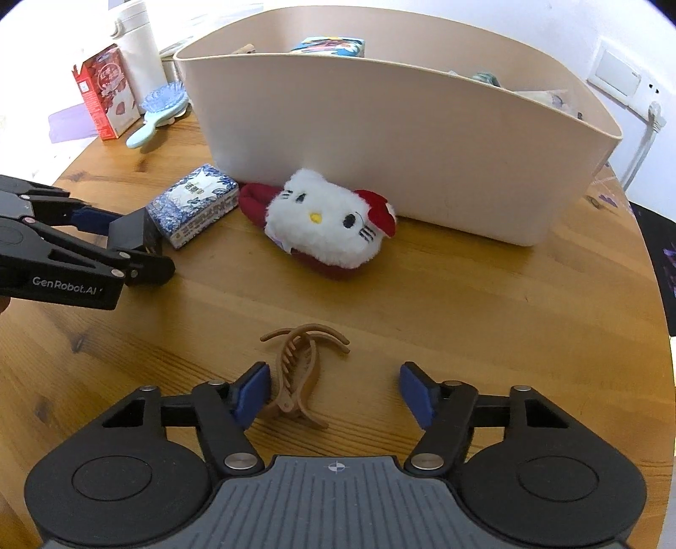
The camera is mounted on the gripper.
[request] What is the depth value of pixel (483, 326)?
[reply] I'd estimate 169 mm.
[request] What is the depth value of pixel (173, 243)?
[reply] I'd estimate 190 mm.
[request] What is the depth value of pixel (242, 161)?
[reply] I'd estimate 191 mm.
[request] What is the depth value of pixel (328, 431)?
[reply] I'd estimate 146 mm.
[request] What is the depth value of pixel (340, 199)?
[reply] I'd estimate 162 mm.
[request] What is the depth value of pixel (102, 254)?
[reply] I'd estimate 136 mm.
